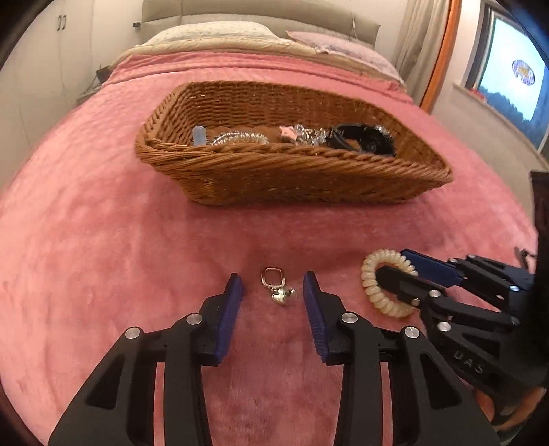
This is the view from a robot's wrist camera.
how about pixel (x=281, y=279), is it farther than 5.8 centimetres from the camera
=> Yes.
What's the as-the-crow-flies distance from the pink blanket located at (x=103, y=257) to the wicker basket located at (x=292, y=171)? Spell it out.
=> Fourteen centimetres.
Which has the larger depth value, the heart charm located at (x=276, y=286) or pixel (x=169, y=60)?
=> Pixel (x=169, y=60).
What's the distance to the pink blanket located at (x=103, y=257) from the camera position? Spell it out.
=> Eleven centimetres.
